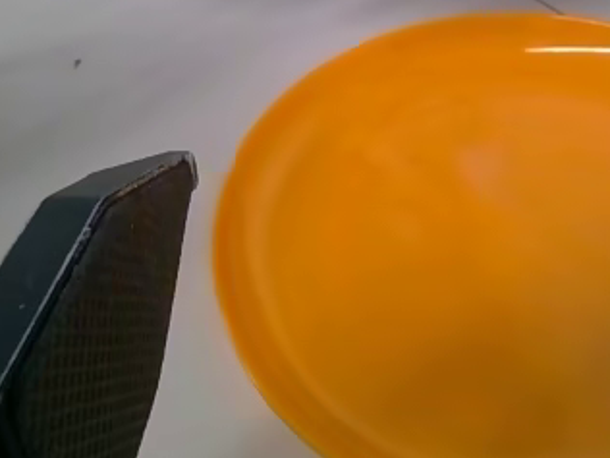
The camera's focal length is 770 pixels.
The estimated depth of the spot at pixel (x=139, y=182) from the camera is 9 cm.
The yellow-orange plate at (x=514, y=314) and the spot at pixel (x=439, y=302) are 2 cm apart.
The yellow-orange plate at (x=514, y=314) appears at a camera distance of 22 cm.
